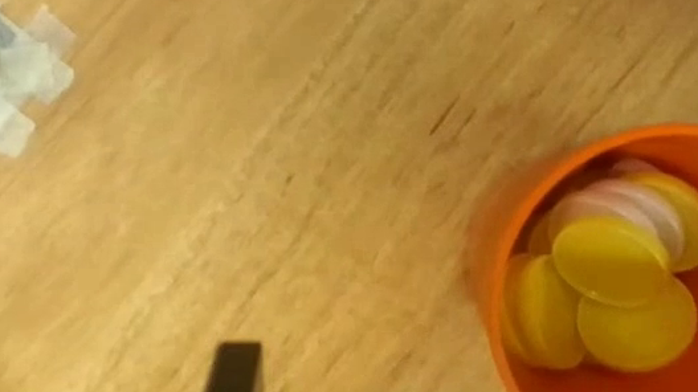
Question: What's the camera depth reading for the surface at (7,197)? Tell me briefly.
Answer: The camera sees the surface at (7,197) at a depth of 0.277 m.

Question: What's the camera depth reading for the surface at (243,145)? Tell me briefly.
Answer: The camera sees the surface at (243,145) at a depth of 0.280 m.

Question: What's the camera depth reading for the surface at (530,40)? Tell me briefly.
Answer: The camera sees the surface at (530,40) at a depth of 0.282 m.

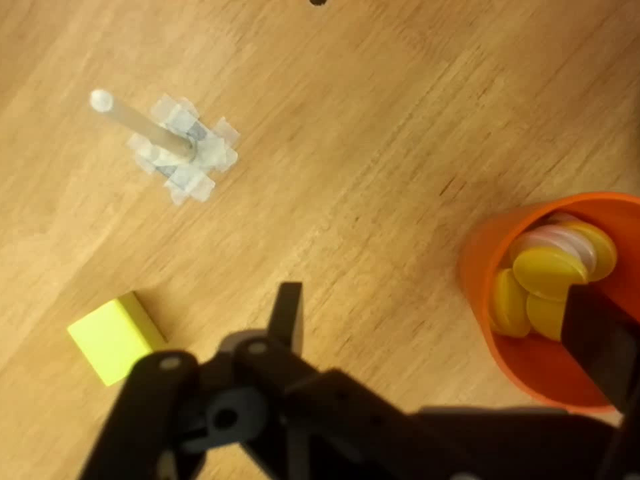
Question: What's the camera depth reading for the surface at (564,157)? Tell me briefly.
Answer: The camera sees the surface at (564,157) at a depth of 0.236 m.

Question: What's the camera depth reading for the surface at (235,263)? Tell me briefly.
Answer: The camera sees the surface at (235,263) at a depth of 0.253 m.

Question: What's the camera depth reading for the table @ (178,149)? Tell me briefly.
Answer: The camera sees the table @ (178,149) at a depth of 0.227 m.

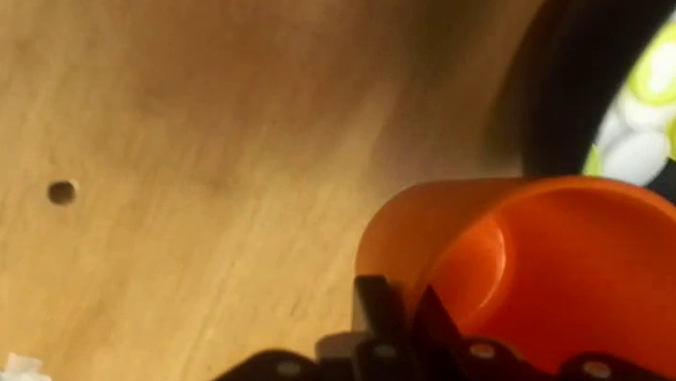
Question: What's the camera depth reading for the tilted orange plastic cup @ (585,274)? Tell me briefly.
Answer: The camera sees the tilted orange plastic cup @ (585,274) at a depth of 0.204 m.

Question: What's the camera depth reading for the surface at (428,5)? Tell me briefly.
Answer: The camera sees the surface at (428,5) at a depth of 0.240 m.

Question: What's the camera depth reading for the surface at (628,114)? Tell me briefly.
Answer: The camera sees the surface at (628,114) at a depth of 0.291 m.

